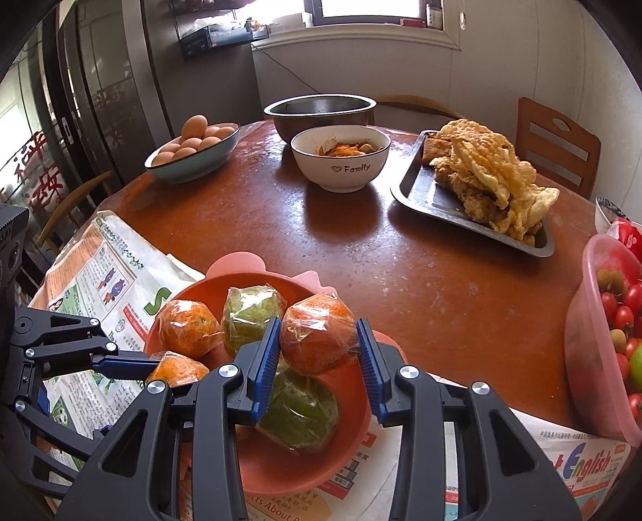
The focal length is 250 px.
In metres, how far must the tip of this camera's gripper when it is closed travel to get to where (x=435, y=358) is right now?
0.09

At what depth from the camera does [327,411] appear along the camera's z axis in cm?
9.9

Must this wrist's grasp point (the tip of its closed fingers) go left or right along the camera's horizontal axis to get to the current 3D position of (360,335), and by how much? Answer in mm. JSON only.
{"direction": "right", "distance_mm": 17}

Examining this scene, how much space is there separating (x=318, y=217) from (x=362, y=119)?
0.622ft

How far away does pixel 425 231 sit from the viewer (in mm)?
227

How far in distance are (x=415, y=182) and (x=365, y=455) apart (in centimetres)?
29.7

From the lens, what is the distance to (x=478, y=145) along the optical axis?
0.20 metres

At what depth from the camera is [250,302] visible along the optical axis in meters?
0.14

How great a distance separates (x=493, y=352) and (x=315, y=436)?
0.459 feet

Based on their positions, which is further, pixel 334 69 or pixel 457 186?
pixel 334 69

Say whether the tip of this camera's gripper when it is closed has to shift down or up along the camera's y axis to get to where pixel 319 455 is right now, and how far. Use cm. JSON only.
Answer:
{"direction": "down", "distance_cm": 6.2}

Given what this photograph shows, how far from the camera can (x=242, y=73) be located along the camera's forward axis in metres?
0.80

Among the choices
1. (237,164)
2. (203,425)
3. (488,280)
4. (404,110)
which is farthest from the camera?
(404,110)

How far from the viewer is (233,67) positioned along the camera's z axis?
0.74 metres

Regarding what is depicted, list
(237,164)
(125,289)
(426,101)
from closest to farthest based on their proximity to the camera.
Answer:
(125,289), (237,164), (426,101)

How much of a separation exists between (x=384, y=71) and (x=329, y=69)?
0.24 meters

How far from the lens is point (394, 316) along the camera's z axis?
172 millimetres

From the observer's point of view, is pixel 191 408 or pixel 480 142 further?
pixel 480 142

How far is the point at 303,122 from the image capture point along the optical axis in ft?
1.00

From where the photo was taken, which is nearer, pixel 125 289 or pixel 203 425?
pixel 203 425

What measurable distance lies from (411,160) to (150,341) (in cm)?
34.8

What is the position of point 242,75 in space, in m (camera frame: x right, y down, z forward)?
(-0.332, -0.836, 0.809)

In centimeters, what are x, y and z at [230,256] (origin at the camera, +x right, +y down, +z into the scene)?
(-7.0, -0.7, 18.7)

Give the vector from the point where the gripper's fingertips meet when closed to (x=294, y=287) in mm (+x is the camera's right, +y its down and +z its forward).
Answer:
(-17, -21, 34)

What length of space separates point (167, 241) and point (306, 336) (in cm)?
23.9

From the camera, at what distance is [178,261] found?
8.79 inches

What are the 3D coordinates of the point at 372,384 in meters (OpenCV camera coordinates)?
(0.020, 0.043, 0.081)
